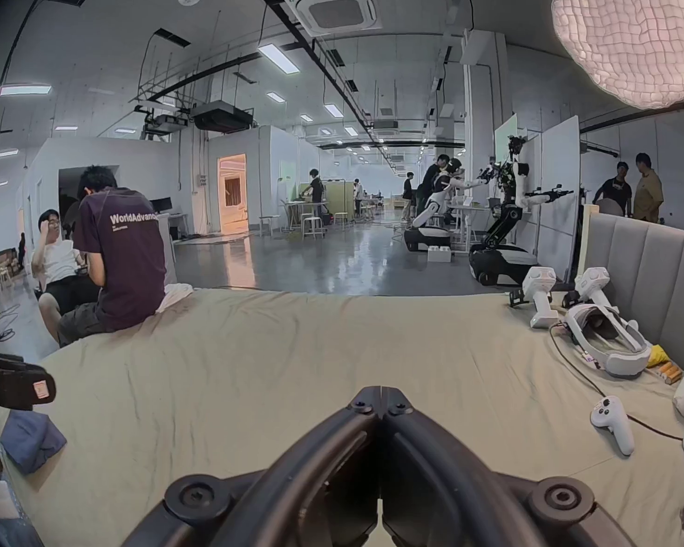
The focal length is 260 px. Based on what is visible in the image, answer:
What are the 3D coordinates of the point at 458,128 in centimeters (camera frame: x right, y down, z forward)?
(302.4, -397.4, 596.0)

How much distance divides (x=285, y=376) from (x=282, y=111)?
316.41 inches

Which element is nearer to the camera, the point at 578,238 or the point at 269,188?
the point at 578,238

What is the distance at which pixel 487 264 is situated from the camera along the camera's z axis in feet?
7.443

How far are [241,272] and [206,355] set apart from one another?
3153 millimetres

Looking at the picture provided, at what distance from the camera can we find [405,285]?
2636 mm

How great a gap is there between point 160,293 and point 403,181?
21.755 ft

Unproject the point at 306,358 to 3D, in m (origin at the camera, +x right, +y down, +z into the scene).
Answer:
(-0.090, 0.205, 0.623)

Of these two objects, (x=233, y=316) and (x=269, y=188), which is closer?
(x=233, y=316)

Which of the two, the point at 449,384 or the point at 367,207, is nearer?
the point at 449,384

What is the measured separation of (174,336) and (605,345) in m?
1.265

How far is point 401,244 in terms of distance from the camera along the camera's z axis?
14.981 ft

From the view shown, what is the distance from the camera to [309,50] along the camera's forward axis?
3.528 m

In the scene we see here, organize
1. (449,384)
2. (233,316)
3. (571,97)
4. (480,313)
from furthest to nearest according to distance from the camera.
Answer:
(571,97), (233,316), (480,313), (449,384)

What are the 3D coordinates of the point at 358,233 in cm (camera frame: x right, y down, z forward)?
(36.2, -88.7, 581.5)

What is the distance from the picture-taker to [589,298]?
62.6cm

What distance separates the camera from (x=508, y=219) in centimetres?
219.6

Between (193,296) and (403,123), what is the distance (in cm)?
753.7

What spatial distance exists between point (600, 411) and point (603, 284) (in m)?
0.552

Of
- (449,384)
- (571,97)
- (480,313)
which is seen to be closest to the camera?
(449,384)

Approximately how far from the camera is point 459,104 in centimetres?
548.2

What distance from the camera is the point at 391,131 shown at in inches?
269.87

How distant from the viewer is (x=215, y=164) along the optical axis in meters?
6.810
